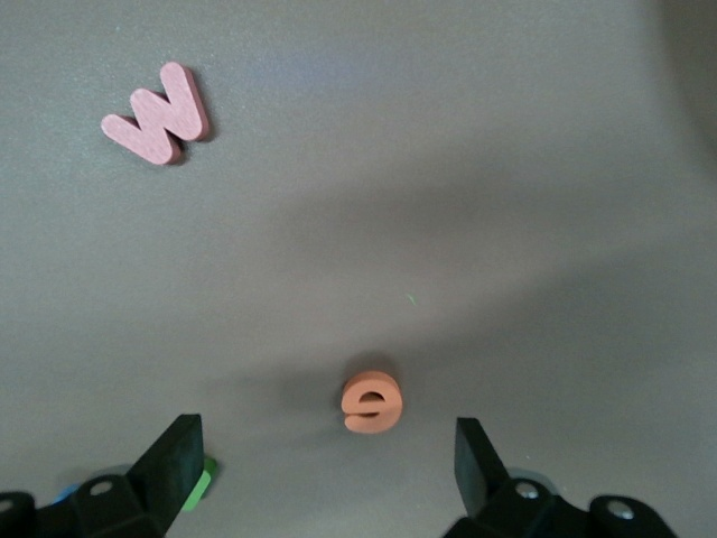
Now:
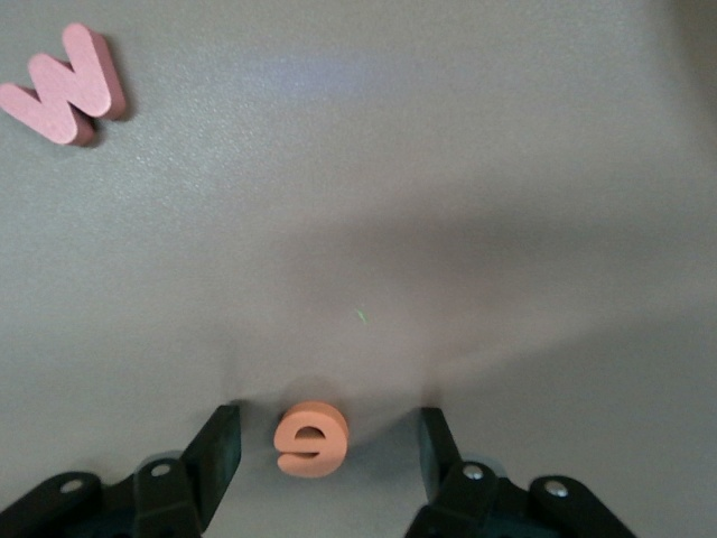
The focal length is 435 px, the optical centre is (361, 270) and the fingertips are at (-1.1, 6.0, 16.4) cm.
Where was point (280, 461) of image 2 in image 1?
[347, 421]
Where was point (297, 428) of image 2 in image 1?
[360, 394]
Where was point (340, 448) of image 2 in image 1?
[396, 407]
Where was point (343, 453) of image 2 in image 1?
[399, 411]
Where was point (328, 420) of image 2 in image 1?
[386, 386]
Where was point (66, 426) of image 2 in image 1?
[157, 404]
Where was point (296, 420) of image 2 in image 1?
[359, 387]
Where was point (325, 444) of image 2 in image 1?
[384, 404]
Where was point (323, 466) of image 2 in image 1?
[383, 423]
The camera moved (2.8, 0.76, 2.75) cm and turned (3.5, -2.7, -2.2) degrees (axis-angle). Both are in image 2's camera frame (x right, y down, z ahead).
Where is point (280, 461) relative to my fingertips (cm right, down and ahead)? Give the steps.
Match in image 1: (347, 421)
Lens distortion: small
Without the rotation = (347, 421) rotated by (-3.5, 2.7, 2.2) degrees = (361, 451)
Shift in x = 361 − 280 = 81 px
Pixels from centre = 361 − 361 = 0 px
Depth = (focal length × move right − pixels from centre × move ahead) ÷ shift = (435 × 2.8 − 0 × 2.75) ÷ 81 = (1218 − 0) ÷ 81 = 1218 ÷ 81 = 15.0 cm
Right of the camera = (x − centre x) × depth ÷ focal length = (280 − 361) × 15.0 ÷ 435 = -2.8 cm
Down from the camera = (y − centre y) × depth ÷ focal length = (461 − 270) × 15.0 ÷ 435 = 6.6 cm
Offset = (right, down, depth) − fingertips = (-2.8, 6.6, 15.0) − (-1.1, 6.0, 16.4) = (-1.7, 0.6, -1.4) cm
Between the fingers? yes
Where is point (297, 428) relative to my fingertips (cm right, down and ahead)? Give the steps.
Match in image 1: (360, 394)
Lens distortion: small
Without the rotation = (360, 394) rotated by (-3.5, 2.7, 2.2) degrees = (375, 424)
Shift in x = 375 − 297 = 78 px
Pixels from centre = 375 − 361 = 14 px
Depth = (focal length × move right − pixels from centre × move ahead) ÷ shift = (435 × 2.8 − 14 × 2.75) ÷ 78 = (1218 − 38.5) ÷ 78 = 1179.5 ÷ 78 = 15.1 cm
Right of the camera = (x − centre x) × depth ÷ focal length = (297 − 361) × 15.1 ÷ 435 = -2.2 cm
Down from the camera = (y − centre y) × depth ÷ focal length = (428 − 270) × 15.1 ÷ 435 = 5.5 cm
Offset = (right, down, depth) − fingertips = (-2.2, 5.5, 15.1) − (-1.1, 6.0, 16.4) = (-1.1, -0.5, -1.3) cm
Between the fingers? yes
